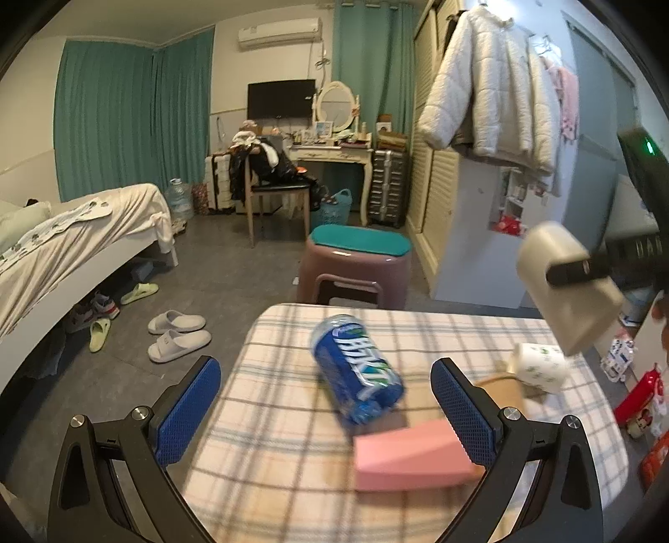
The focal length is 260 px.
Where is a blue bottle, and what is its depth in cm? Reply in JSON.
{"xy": [366, 387], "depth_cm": 21.2}
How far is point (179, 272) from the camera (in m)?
1.516
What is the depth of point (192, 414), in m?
0.078
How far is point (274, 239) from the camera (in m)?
1.984
